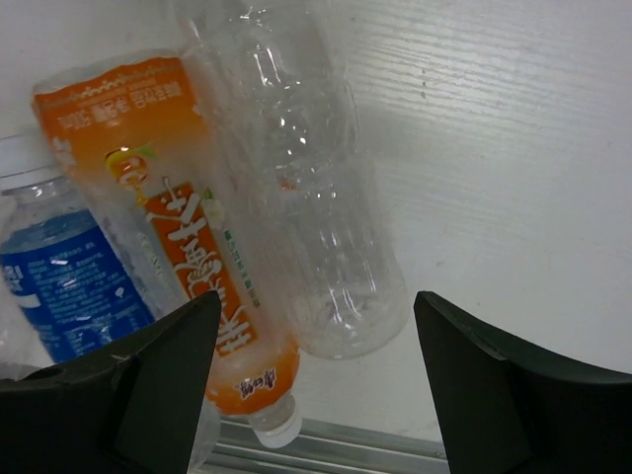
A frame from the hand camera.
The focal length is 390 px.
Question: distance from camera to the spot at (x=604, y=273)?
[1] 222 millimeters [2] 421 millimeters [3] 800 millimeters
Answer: 1

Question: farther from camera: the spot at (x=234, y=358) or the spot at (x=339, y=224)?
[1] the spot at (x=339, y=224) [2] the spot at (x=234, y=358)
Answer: 1

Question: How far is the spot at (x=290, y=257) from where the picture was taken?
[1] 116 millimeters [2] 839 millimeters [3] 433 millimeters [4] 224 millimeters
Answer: 4

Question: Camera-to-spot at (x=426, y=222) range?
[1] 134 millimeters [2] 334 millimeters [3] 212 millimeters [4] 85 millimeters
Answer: 3

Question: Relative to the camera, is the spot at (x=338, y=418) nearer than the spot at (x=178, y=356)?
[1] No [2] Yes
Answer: 1

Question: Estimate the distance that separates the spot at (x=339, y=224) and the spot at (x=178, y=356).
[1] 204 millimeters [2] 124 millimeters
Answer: 2

